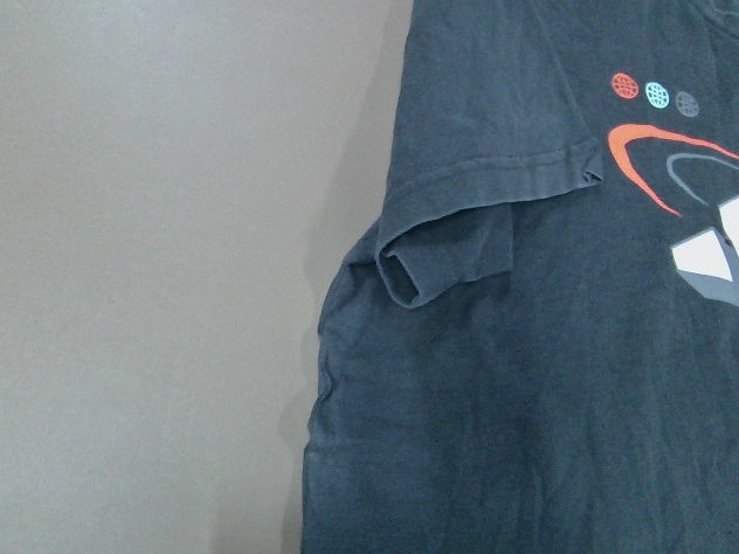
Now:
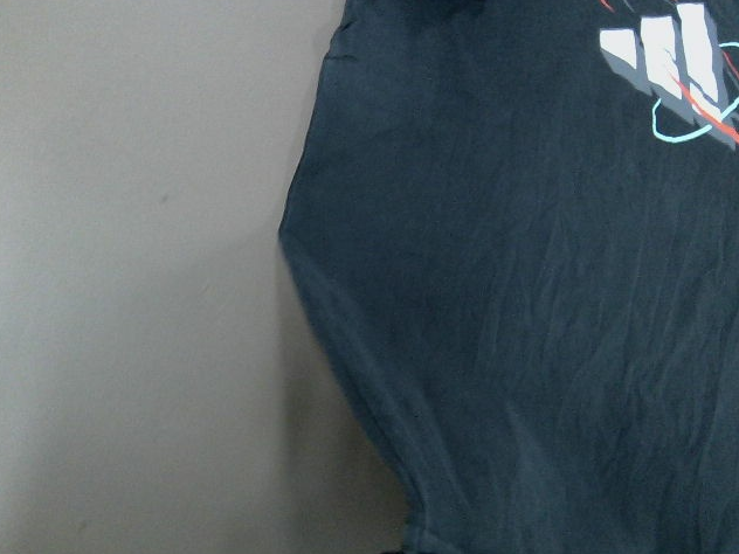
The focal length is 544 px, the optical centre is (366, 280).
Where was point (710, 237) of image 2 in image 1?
out of view
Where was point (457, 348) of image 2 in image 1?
out of view
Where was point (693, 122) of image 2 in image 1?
out of view
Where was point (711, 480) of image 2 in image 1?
out of view
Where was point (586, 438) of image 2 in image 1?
out of view
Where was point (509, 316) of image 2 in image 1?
out of view
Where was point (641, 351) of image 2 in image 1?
out of view
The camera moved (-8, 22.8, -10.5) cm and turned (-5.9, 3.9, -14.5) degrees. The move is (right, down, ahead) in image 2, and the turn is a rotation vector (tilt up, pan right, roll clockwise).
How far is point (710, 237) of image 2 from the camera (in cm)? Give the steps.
Same point in image 1: out of view, so can't triangulate
Depth ≈ 35.8 cm
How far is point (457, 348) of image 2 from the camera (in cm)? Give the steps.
Same point in image 1: out of view, so can't triangulate
Depth ≈ 28.3 cm
